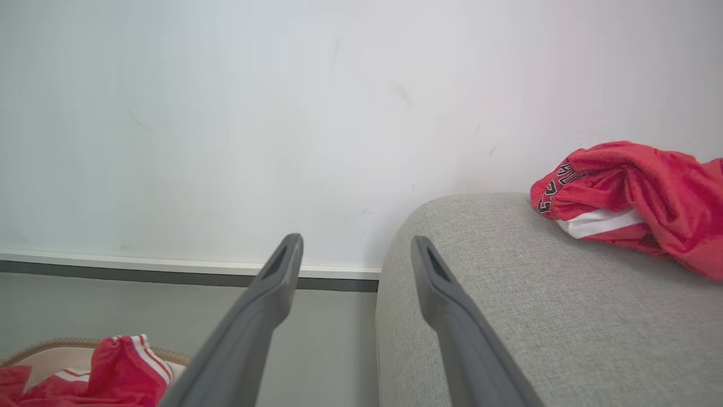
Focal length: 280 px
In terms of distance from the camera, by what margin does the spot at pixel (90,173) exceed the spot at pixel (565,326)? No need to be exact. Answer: 308 mm
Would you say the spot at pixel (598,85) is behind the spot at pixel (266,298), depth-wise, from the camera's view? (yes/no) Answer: yes
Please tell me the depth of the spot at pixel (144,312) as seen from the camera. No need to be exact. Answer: 573 mm
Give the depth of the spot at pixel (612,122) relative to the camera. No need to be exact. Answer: 433 mm
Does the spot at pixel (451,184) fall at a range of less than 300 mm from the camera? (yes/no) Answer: no
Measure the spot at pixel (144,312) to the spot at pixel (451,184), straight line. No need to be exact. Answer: 685 mm
